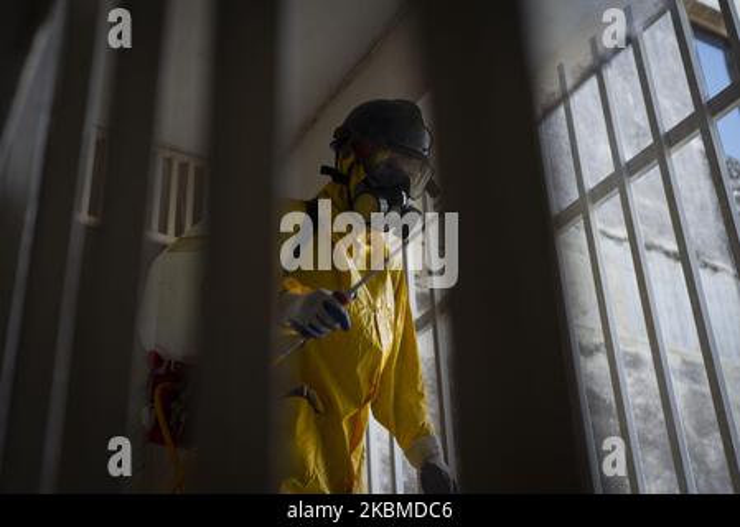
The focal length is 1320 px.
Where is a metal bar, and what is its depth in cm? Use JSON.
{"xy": [648, 297], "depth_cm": 369.9}
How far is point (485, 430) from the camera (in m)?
1.899
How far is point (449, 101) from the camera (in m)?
1.992
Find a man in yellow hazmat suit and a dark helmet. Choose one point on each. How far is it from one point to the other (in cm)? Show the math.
Man in yellow hazmat suit: at (360, 328), depth ≈ 367.6 cm
Dark helmet: at (386, 127), depth ≈ 363.5 cm
Offset across the image ≈ 56.2 cm
Depth offset = 367.6 - 363.5 = 4.1 cm
Straight-line distance = √(offset across the image² + depth offset²) = √(56.2² + 4.1²) = 56.3 cm
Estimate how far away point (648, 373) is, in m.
3.776
